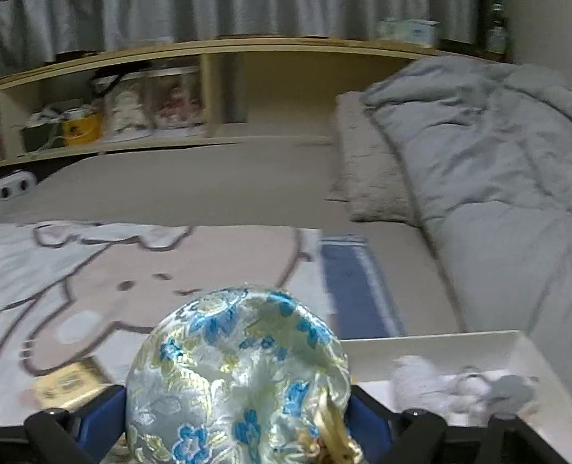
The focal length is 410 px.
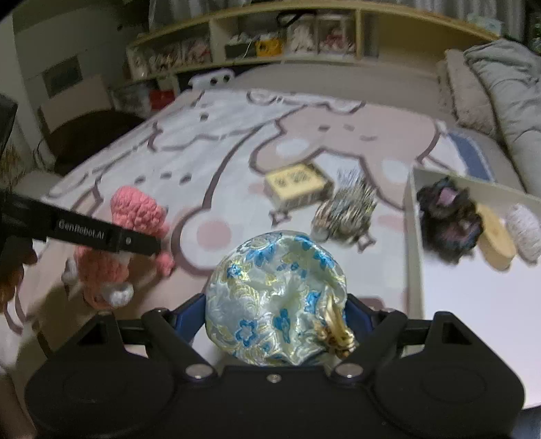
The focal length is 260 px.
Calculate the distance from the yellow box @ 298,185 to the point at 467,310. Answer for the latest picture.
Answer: 23.4cm
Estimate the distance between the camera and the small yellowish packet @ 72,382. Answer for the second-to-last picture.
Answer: 32.2cm
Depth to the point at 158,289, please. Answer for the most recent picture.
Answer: 23.1cm
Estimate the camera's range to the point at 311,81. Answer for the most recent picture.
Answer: 73.1cm
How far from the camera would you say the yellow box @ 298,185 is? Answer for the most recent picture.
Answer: 30.5cm
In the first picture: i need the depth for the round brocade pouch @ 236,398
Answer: 11.5cm
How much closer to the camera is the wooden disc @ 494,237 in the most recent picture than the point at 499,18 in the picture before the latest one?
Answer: 88.3cm
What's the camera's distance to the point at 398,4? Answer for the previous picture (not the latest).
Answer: 119.9cm
